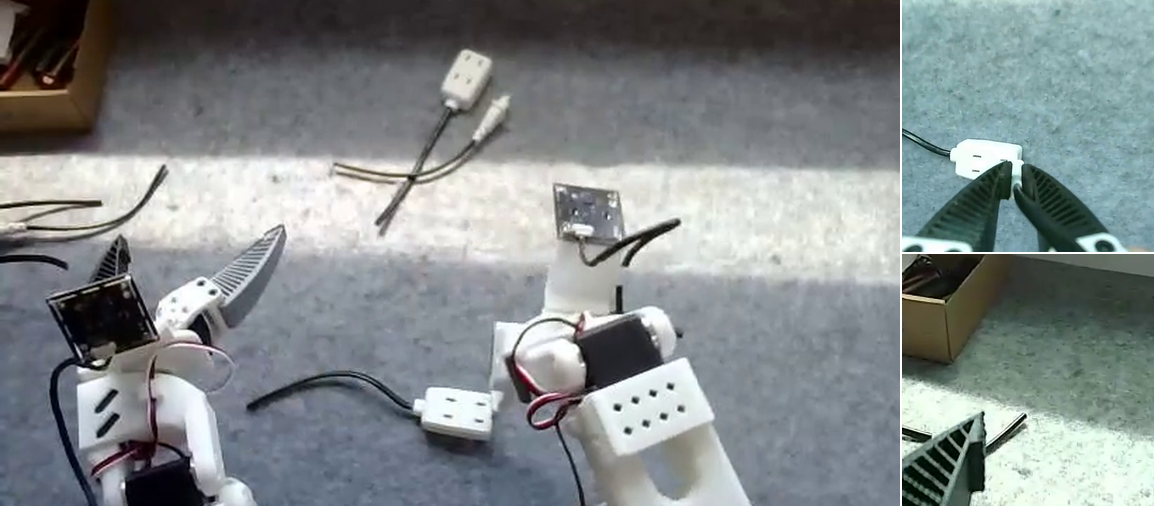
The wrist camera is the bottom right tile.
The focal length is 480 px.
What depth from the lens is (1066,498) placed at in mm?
257

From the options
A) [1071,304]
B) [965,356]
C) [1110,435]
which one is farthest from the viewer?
[1071,304]

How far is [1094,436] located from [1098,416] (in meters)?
0.02

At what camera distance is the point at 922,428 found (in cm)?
29.3

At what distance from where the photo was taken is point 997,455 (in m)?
0.28

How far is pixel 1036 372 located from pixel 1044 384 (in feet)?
0.04

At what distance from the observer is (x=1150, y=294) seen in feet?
1.39

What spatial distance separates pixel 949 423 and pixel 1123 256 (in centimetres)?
24.9

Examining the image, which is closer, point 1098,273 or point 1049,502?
point 1049,502

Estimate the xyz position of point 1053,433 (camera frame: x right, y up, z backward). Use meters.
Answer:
(0.015, -0.032, -0.291)

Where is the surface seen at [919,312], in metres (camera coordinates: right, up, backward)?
(-0.073, 0.046, -0.322)

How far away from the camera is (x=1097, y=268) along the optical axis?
463 millimetres

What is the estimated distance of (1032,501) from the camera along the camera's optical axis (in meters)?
0.25

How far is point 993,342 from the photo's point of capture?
363mm

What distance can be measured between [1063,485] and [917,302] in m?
0.15

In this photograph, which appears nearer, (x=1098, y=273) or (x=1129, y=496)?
(x=1129, y=496)

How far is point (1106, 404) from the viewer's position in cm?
31.2

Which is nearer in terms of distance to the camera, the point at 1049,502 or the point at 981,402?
the point at 1049,502

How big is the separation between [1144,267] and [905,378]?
248 millimetres

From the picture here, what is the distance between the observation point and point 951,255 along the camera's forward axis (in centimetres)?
44.9

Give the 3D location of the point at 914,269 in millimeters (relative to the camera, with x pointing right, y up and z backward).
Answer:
(-98, 95, -408)

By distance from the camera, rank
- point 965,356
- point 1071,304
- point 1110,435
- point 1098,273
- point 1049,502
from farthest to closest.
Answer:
1. point 1098,273
2. point 1071,304
3. point 965,356
4. point 1110,435
5. point 1049,502

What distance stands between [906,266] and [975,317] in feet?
0.28
